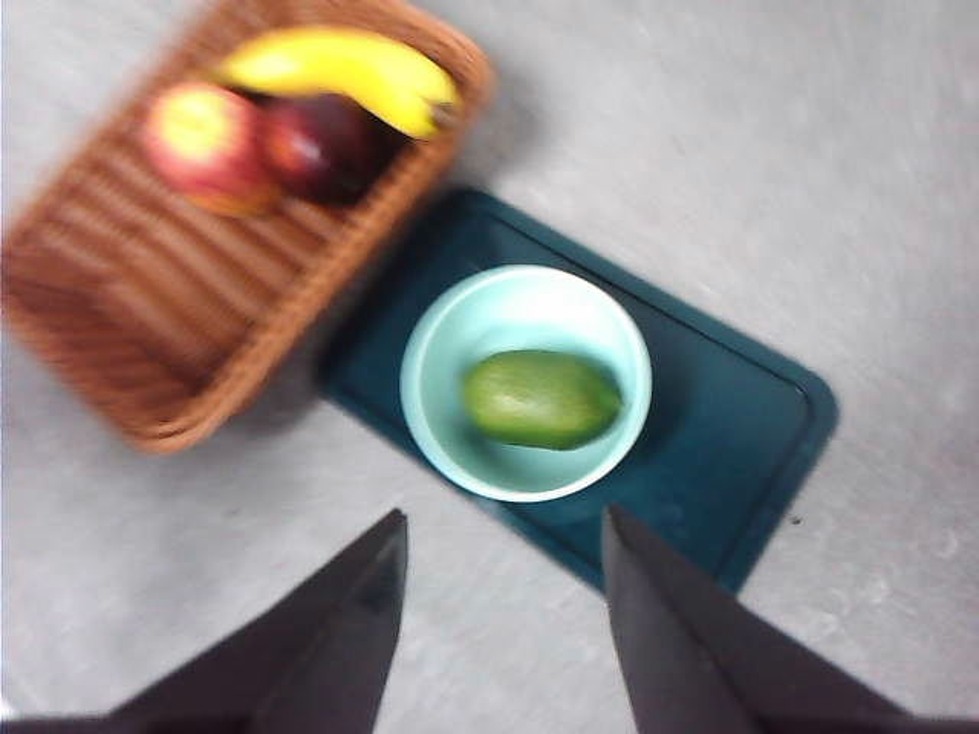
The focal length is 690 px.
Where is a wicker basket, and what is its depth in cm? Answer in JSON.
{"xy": [164, 306], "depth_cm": 43.9}
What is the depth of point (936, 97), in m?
0.409
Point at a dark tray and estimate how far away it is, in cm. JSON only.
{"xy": [739, 424], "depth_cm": 37.1}
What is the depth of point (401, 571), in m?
0.114
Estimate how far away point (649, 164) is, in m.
0.425
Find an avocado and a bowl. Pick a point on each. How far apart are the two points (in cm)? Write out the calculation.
Avocado: at (539, 398), depth ~ 34.1 cm
Bowl: at (514, 306), depth ~ 37.1 cm
Difference across the image ~ 5.0 cm
Depth difference = 37.1 - 34.1 = 3.0 cm
Straight-line distance = sqrt(difference across the image**2 + depth difference**2) = sqrt(5.0**2 + 3.0**2) = 5.8 cm
